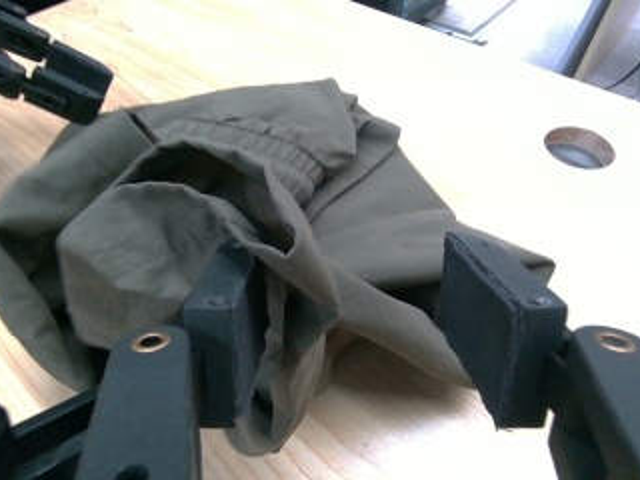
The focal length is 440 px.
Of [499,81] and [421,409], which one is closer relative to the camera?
[421,409]

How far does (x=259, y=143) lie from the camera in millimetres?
268

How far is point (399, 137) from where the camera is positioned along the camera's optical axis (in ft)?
1.029

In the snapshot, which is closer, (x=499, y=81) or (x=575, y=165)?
(x=575, y=165)

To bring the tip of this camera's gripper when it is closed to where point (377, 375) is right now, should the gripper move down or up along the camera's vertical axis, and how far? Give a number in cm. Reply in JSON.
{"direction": "down", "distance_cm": 6.4}

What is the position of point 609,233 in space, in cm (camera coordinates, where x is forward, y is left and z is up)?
(27.7, -18.5, 0.5)

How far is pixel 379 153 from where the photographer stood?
11.91 inches

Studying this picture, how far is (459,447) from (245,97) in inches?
9.96

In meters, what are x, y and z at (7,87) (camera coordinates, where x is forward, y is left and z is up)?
(0.239, 0.174, 0.085)

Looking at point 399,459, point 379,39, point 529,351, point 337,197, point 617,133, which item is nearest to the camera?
point 529,351

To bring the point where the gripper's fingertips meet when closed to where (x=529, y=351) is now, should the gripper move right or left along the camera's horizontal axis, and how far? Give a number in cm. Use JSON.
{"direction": "right", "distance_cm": 2.5}

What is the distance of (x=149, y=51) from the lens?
0.436 meters

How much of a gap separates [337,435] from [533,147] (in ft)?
0.839

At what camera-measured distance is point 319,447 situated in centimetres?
20.6

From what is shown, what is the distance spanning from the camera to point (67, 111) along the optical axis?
0.265 metres

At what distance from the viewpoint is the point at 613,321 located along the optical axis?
0.241m

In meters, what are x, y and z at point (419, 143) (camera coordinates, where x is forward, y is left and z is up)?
(0.337, -0.077, 0.075)

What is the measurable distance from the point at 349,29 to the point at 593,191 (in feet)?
0.938

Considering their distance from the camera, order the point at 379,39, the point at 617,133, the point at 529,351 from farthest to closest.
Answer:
1. the point at 379,39
2. the point at 617,133
3. the point at 529,351

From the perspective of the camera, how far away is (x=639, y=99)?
139.5 centimetres

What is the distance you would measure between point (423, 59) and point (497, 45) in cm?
148.0

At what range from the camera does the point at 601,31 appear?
1.335m

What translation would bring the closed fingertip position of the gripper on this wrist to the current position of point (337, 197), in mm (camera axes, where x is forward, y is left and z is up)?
(169, -2, 34)

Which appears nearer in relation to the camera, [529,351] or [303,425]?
[529,351]

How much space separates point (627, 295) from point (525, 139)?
0.461 feet

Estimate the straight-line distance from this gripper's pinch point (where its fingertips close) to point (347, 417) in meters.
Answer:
0.131

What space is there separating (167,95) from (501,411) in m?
0.389
